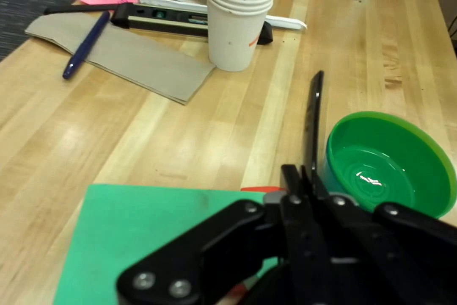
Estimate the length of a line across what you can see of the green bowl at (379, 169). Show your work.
Real size ≈ 12.5 cm
Opposite edges: (325, 154), (455, 174)
Apparent size = √((455 - 325)² + (174 - 154)²) = 132 px
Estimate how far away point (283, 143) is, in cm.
36.4
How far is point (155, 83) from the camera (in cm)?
38.7
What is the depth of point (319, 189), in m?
0.139
